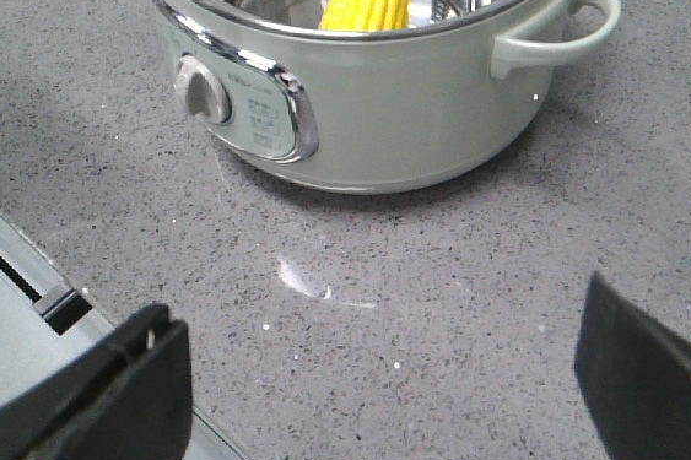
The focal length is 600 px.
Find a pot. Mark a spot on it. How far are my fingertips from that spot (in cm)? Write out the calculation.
Where the fingertips would meet: at (383, 342), depth ≈ 11.7 cm
Pot: at (398, 111), depth ≈ 30.2 cm
Forward = object depth - fingertip depth = 30.2 - 11.7 = 18.5 cm
Right of the fingertips ≈ 1.2 cm
Down from the fingertips ≈ -6.5 cm
Distance = sqrt(forward^2 + right^2 + down^2) = sqrt(18.5^2 + 1.2^2 + (-6.5)^2) = 19.6 cm
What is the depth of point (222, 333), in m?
0.327
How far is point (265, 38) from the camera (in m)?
0.279
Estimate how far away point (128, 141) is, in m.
0.416
